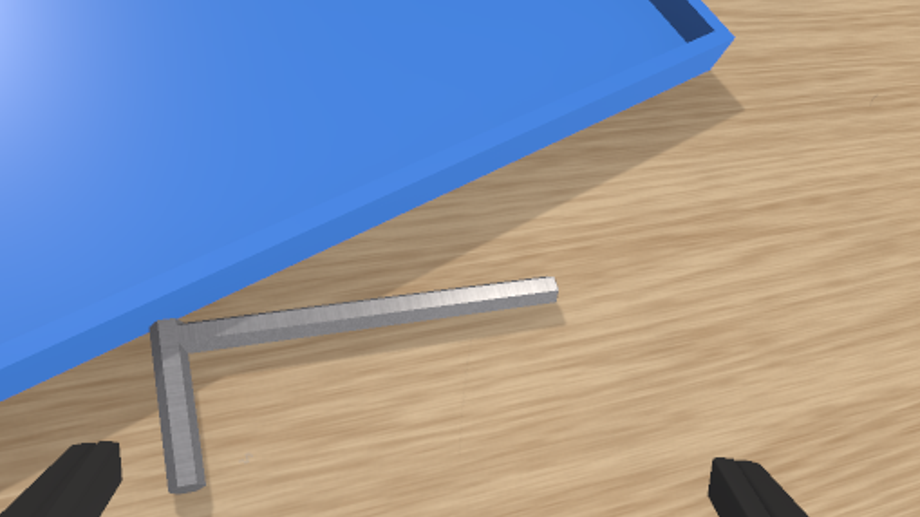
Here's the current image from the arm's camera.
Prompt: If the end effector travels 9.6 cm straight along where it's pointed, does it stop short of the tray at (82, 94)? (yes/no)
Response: no

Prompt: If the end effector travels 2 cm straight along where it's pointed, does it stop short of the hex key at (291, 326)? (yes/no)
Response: yes

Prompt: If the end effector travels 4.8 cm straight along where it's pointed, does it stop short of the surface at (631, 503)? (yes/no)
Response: no

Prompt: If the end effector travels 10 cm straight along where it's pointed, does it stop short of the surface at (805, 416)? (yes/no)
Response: no

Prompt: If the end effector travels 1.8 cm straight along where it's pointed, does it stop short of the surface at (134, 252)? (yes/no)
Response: yes

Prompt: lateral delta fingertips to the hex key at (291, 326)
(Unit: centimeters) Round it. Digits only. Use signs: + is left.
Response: +2

